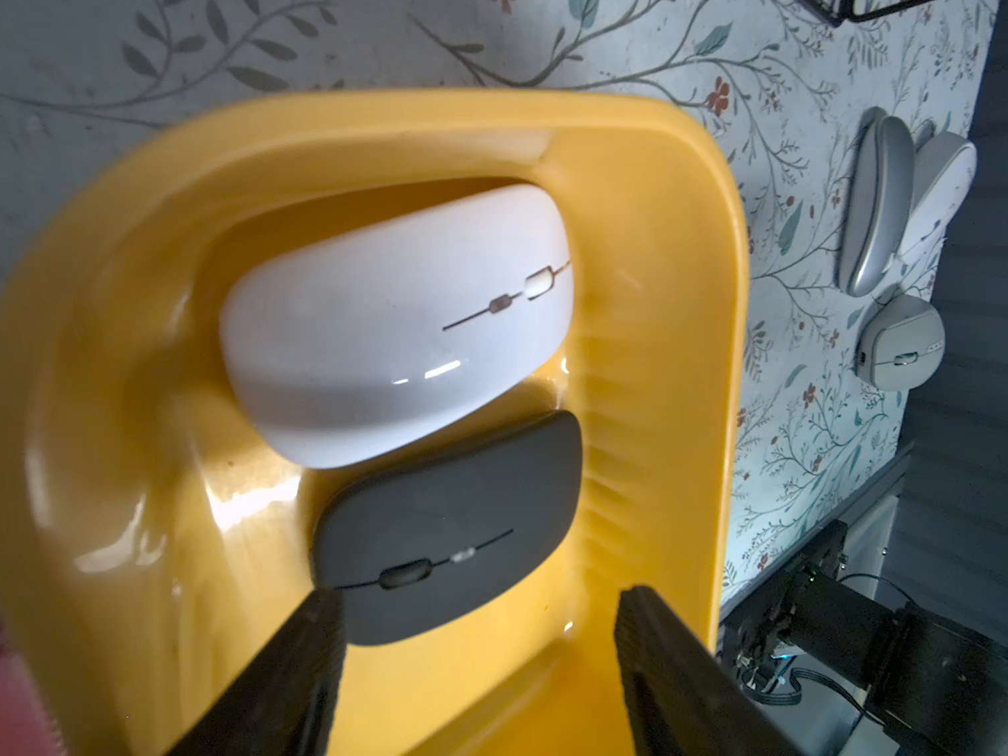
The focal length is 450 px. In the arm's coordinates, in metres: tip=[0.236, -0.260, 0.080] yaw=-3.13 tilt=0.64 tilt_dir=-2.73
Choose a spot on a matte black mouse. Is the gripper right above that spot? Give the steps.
Matte black mouse: pixel (433, 533)
Spot straight below the gripper: (395, 517)
Offset right in the picture ≈ 0.010 m
Offset up in the picture ≈ -0.007 m
Picture right, in the arm's axes = (cos(yaw), sin(yaw)) = (cos(-3.13), sin(-3.13)) = (-1.000, -0.012)
Picture up, in the arm's axes = (-sin(yaw), cos(yaw)) = (0.012, -1.000)
Move = offset right × picture right + offset up × picture up = 0.010 × (-1.000, -0.012) + (-0.007) × (0.012, -1.000) = (-0.010, 0.007) m
Goal = tip + move = (0.236, -0.260) + (-0.010, 0.007) = (0.226, -0.253) m
Length of the move = √((-0.010)² + 0.007²) = 0.012 m
Lined up (within 0.02 m)? 0.012 < 0.02, so yes
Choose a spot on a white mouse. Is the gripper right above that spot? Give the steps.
White mouse: pixel (380, 331)
Spot straight below the gripper: (395, 517)
Offset right in the picture ≈ -0.003 m
Offset up in the picture ≈ 0.051 m
Picture right, in the arm's axes = (cos(yaw), sin(yaw)) = (cos(-3.13), sin(-3.13)) = (-1.000, -0.012)
Picture up, in the arm's axes = (-sin(yaw), cos(yaw)) = (0.012, -1.000)
Move = offset right × picture right + offset up × picture up = -0.003 × (-1.000, -0.012) + 0.051 × (0.012, -1.000) = (0.004, -0.051) m
Goal = tip + move = (0.236, -0.260) + (0.004, -0.051) = (0.240, -0.311) m
Length of the move = √(0.004² + (-0.051)²) = 0.051 m
Lined up (within 0.02 m)? 0.051 ≥ 0.02, so no
